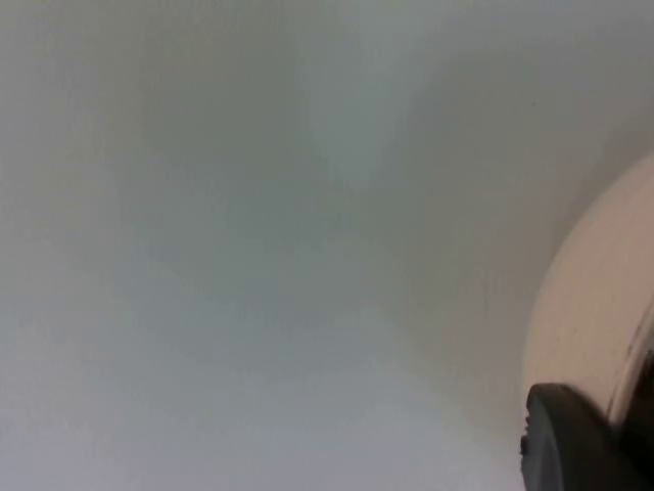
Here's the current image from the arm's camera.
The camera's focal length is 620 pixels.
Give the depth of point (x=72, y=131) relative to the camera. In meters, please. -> 0.195
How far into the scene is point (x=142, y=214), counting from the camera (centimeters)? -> 19.7
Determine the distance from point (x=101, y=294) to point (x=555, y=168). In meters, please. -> 0.149
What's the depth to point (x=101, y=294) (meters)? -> 0.199
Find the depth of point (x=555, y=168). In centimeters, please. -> 19.9
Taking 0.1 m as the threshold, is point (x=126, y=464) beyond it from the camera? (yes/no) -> Yes
